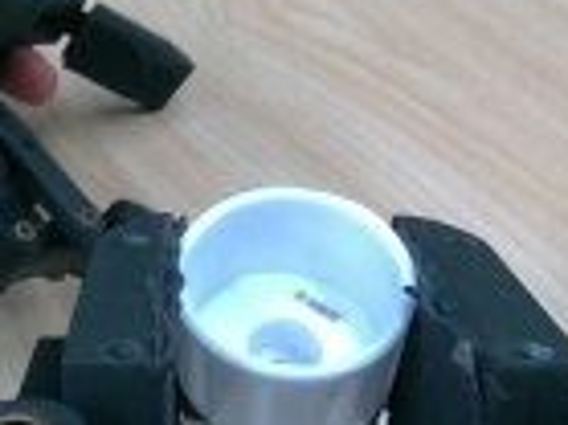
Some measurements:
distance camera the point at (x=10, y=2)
Roughly 255 millimetres.
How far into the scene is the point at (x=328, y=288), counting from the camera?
Roughly 101 millimetres.
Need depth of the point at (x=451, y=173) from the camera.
Roughly 282 millimetres.
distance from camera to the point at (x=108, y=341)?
Roughly 76 millimetres.
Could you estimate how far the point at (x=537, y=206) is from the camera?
Roughly 270 millimetres.
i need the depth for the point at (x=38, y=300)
Roughly 256 millimetres.
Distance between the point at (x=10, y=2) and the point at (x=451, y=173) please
Roughly 143 millimetres.
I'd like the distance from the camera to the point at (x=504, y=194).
Roughly 275 millimetres.
